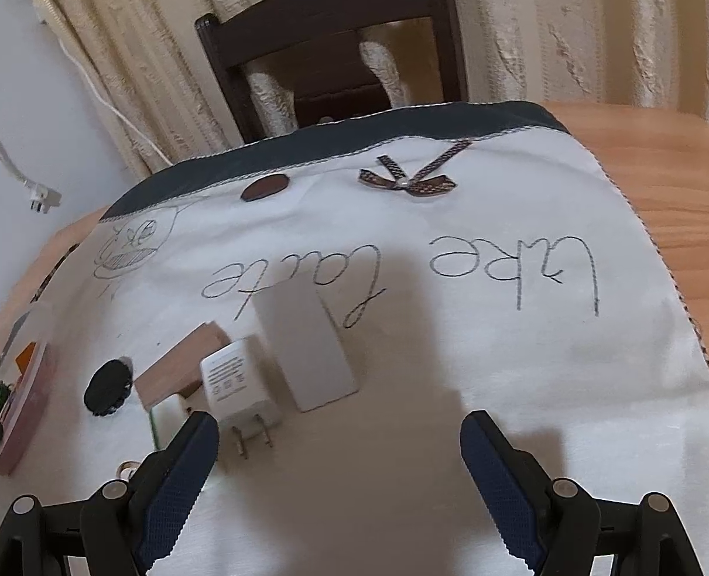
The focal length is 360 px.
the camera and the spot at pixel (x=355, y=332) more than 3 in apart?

Yes

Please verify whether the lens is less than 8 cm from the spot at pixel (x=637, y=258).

No

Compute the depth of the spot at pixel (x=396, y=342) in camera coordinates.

16.8 cm

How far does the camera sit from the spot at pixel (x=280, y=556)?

10.9 cm

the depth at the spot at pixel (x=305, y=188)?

29.3 cm

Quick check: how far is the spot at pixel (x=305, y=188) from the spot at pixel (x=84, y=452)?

26.2 cm

